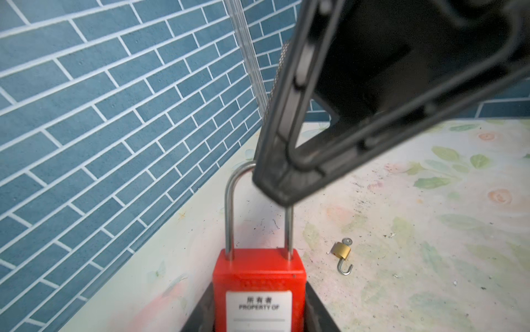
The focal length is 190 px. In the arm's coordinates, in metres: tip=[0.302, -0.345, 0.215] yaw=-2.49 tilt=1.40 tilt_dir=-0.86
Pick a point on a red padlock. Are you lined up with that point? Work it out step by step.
Red padlock: at (259, 276)
Going straight down, the gripper lands at: (256, 289)
Offset right in the image ≈ 0.009 m
Offset up in the image ≈ -0.007 m, ignoring height (the point only appears above the landing spot because of the viewpoint)
Image right, in the arm's axes = (cos(yaw), sin(yaw)) = (cos(-2.49), sin(-2.49)) = (-0.795, -0.606)
Image up, in the arm's axes = (-sin(yaw), cos(yaw)) = (0.606, -0.795)
Move = offset right · image right + offset up · image up = 0.009 · (-0.795, -0.606) + (-0.007) · (0.606, -0.795) = (-0.011, 0.000) m
Goal = tip + move = (0.302, -0.345) + (-0.011, 0.000) = (0.291, -0.345) m
Length of the move = √((-0.011)² + 0.000²) = 0.011 m
Lined up (within 0.02 m)? 0.011 < 0.02, so yes
